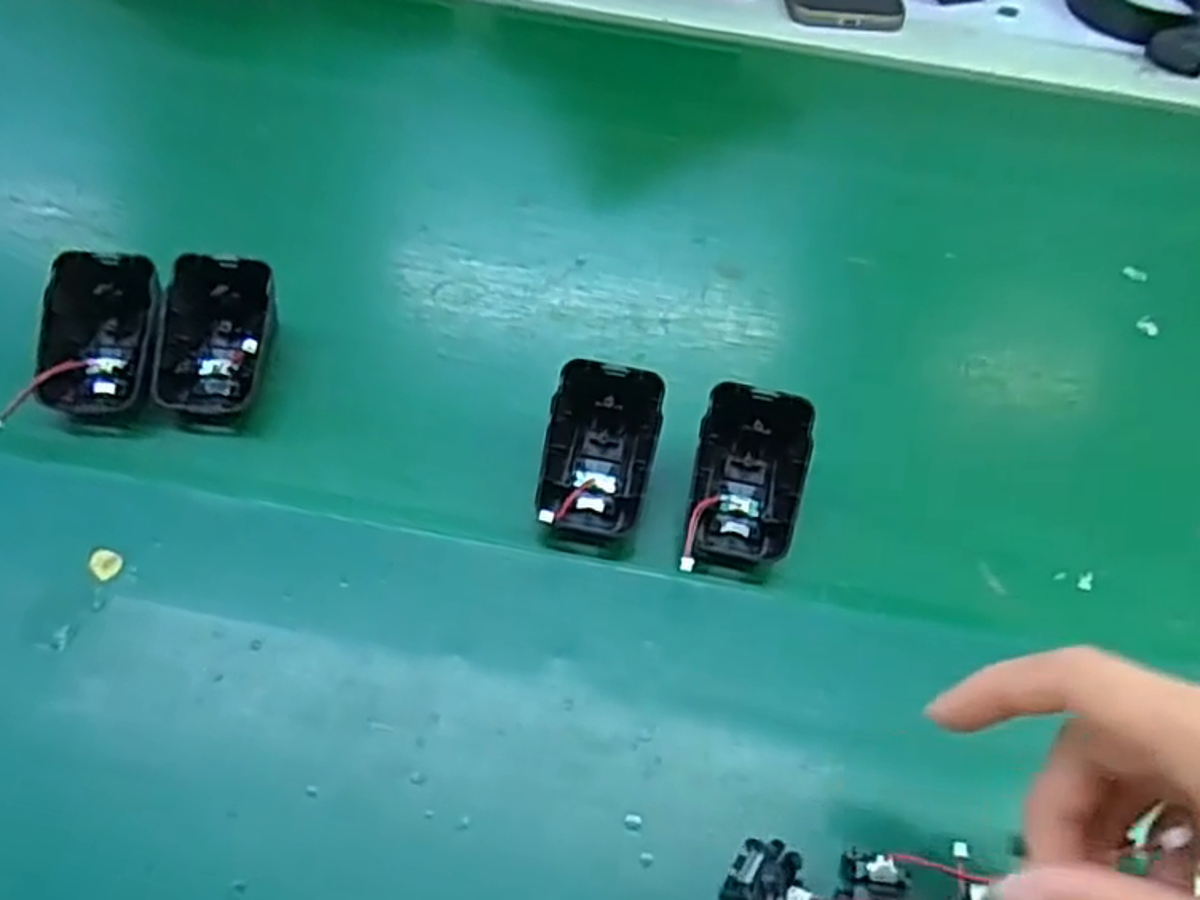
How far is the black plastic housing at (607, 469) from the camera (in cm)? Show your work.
Endpoints: (617, 365), (576, 546)
Real size ≈ 7.7 cm
Apparent size = √((617 − 576)² + (546 − 365)²) = 186 px
Focal length ≈ 940 px
Distance = focal length × real size ÷ apparent size = 940 × 7.7 ÷ 186 = 38.9 cm
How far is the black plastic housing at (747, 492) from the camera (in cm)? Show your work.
Endpoints: (764, 390), (734, 571)
Real size ≈ 7.6 cm
Apparent size = √((764 − 734)² + (571 − 390)²) = 183 px
Distance = focal length × real size ÷ apparent size = 940 × 7.6 ÷ 183 = 39.0 cm
